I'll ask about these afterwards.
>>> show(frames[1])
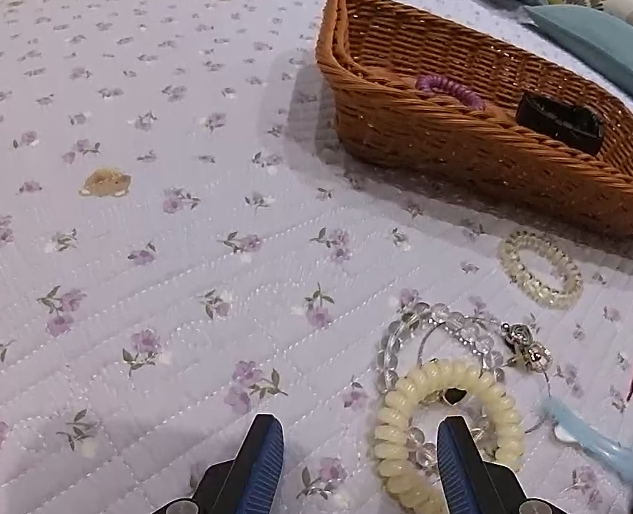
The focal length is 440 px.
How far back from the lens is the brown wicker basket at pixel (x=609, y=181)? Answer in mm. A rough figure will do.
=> 205mm
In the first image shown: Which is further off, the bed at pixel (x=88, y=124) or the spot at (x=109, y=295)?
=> The bed at pixel (x=88, y=124)
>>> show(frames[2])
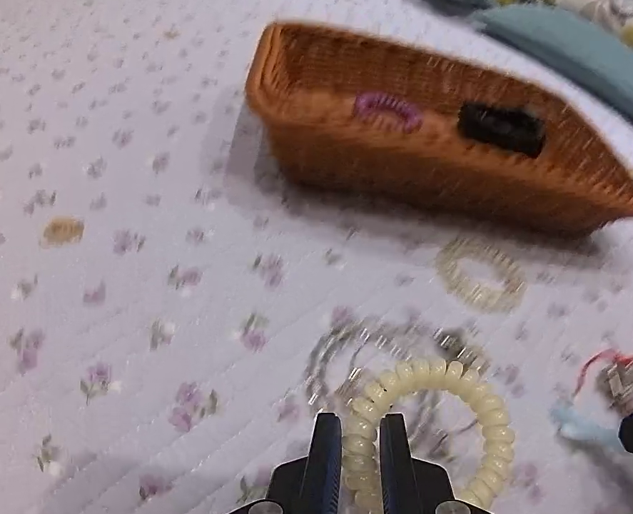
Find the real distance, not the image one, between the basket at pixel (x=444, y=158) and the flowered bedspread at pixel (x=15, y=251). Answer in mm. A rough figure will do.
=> 217mm
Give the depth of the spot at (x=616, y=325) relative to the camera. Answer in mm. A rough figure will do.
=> 233mm
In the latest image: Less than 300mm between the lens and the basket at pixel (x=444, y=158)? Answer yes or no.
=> Yes
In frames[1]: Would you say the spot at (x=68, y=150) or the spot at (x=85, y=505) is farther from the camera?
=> The spot at (x=68, y=150)
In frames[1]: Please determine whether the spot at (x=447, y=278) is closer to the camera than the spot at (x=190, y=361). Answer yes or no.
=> No
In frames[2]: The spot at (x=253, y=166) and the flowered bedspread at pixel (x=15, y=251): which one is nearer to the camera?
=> The flowered bedspread at pixel (x=15, y=251)
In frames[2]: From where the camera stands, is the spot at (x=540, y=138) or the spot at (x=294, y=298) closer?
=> The spot at (x=294, y=298)
